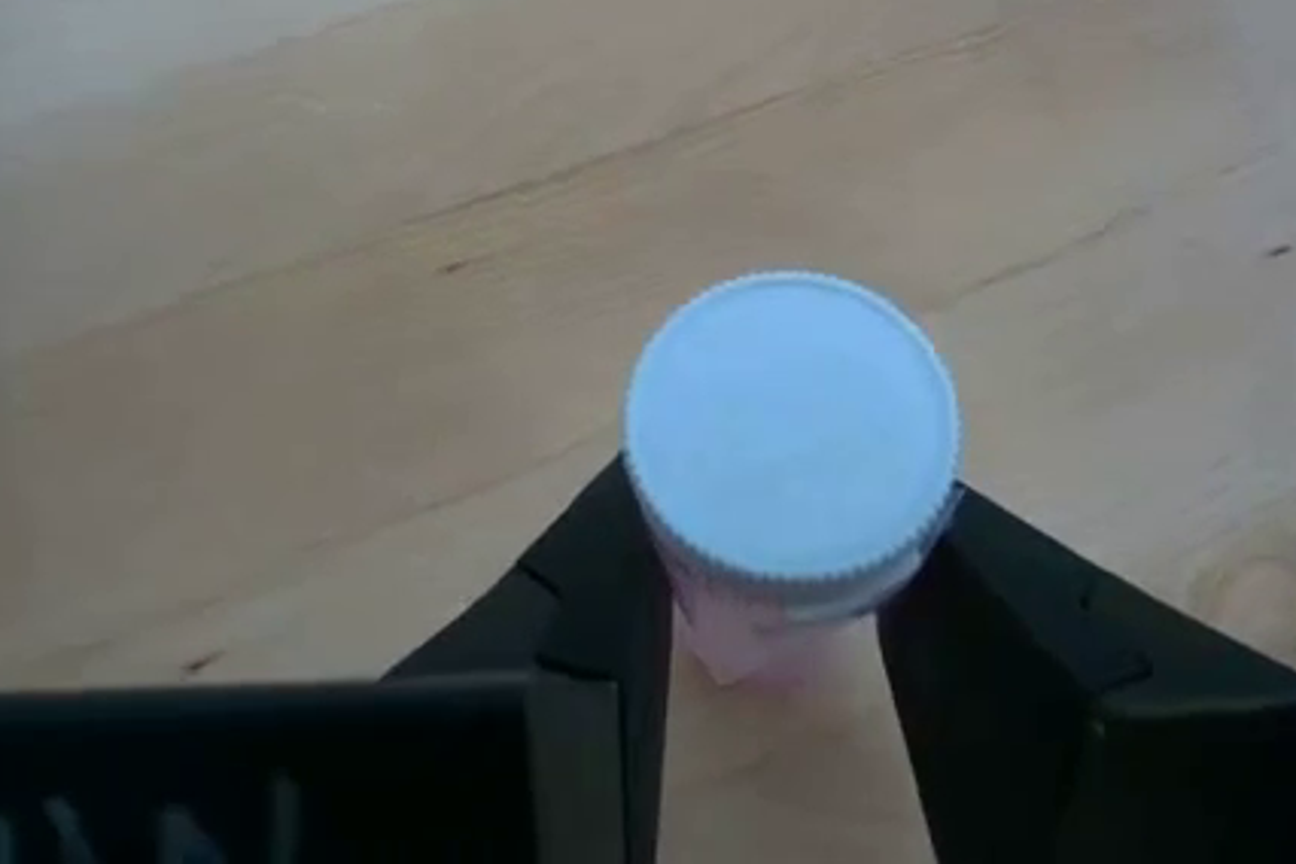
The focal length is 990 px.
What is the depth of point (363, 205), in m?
0.162
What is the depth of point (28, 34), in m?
0.178
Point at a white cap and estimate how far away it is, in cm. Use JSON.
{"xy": [792, 397], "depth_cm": 7.9}
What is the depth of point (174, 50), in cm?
17.7
